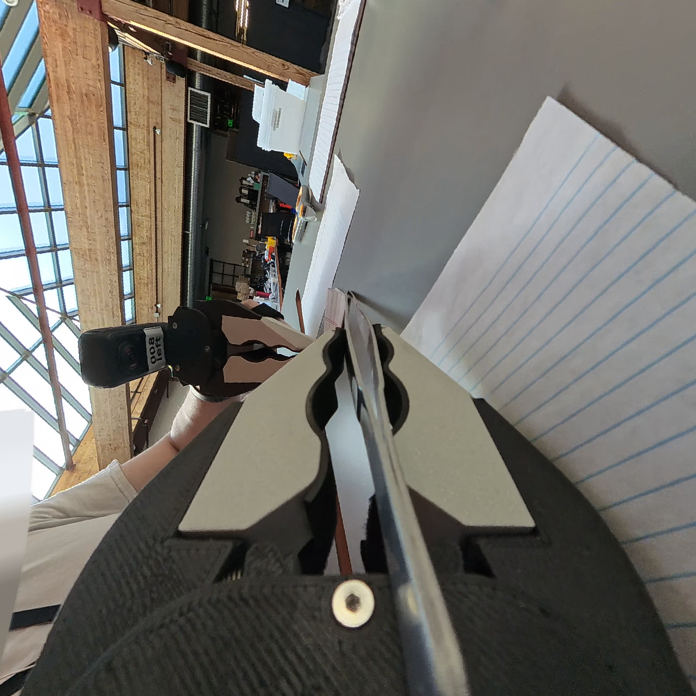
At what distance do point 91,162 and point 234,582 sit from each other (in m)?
6.029

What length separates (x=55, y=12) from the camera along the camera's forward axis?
391.8 centimetres

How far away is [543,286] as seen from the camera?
0.305ft

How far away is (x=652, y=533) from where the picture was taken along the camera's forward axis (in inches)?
2.42

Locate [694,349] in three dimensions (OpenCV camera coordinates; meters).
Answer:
(0.061, 0.000, 0.060)

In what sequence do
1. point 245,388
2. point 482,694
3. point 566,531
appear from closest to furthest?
point 482,694 → point 566,531 → point 245,388

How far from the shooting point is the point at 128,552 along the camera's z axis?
0.199 ft

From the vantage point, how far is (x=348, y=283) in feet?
0.897

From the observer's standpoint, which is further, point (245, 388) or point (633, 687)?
point (245, 388)

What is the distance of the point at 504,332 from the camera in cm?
10.5

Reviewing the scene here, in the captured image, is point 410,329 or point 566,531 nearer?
point 566,531

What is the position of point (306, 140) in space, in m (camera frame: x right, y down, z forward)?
(-0.349, -1.762, 3.067)

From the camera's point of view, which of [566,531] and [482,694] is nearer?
[482,694]

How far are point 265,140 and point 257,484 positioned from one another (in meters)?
4.152

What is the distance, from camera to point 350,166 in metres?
0.316

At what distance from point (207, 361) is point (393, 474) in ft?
0.953

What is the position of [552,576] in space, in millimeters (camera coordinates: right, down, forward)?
(33, 37, 55)

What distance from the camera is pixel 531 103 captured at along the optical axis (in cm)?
10.8

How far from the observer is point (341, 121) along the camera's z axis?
37.6 centimetres

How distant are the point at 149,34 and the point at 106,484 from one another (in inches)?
280.34

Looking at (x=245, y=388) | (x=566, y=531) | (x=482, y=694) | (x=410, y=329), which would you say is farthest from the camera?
(x=245, y=388)

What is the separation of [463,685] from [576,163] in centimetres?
10.9

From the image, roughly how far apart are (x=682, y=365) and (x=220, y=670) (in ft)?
0.284
